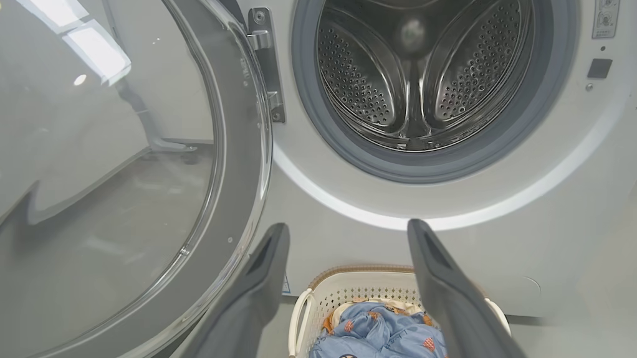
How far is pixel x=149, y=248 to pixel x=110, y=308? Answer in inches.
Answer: About 2.2 in.
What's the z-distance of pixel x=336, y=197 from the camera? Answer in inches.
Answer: About 19.6 in.
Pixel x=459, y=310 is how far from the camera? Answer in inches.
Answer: About 2.6 in.
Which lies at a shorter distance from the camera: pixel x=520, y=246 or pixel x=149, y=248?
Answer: Pixel x=149, y=248.
